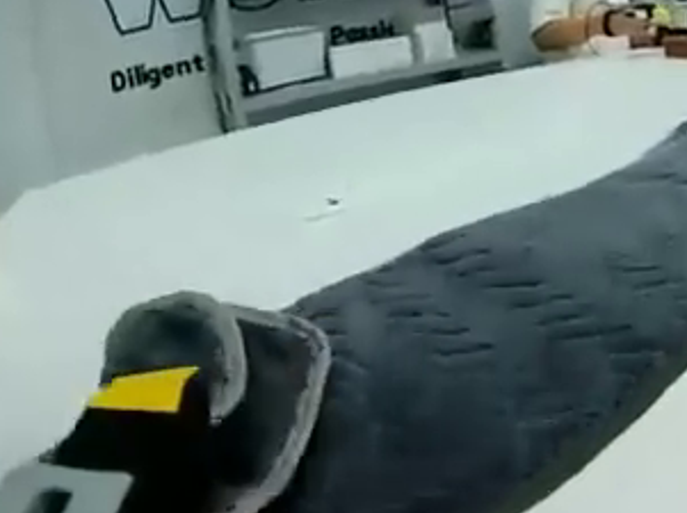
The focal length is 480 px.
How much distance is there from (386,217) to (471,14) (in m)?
2.99

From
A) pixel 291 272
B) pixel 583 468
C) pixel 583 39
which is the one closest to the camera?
pixel 583 468

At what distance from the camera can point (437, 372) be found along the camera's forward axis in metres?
0.17

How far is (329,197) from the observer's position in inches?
18.33

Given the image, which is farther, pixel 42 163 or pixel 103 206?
pixel 42 163

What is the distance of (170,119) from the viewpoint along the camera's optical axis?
7.937 ft

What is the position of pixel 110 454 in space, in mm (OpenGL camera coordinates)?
(-48, -41, -83)

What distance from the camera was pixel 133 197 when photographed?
613 millimetres

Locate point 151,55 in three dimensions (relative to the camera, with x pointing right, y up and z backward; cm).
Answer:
(-106.3, 98.5, -226.1)

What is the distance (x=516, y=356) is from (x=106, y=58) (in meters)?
2.60

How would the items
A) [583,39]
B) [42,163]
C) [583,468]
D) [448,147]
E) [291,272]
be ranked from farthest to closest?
[42,163], [583,39], [448,147], [291,272], [583,468]

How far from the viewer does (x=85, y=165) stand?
7.496 feet

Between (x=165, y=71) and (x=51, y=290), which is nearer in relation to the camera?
(x=51, y=290)

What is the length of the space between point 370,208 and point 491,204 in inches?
4.15

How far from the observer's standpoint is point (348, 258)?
1.104 feet

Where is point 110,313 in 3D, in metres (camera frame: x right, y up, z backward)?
(-0.170, -0.047, -0.322)

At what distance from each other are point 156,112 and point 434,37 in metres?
1.61

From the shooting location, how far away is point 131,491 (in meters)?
0.08

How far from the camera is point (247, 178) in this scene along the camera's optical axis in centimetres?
59.0

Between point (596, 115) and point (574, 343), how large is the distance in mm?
525

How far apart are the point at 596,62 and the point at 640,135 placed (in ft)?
2.69

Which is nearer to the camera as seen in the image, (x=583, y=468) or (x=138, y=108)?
(x=583, y=468)

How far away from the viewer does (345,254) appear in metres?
0.34
